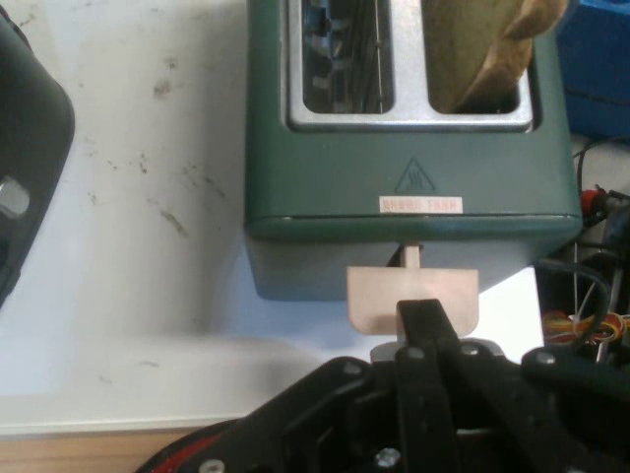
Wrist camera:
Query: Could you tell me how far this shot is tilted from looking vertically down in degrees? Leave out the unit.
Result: 17
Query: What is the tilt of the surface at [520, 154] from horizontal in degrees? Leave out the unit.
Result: 2
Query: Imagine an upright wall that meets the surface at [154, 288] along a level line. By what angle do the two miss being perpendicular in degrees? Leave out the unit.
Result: 0
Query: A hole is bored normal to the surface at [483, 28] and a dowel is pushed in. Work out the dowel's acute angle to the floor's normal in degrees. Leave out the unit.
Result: 79
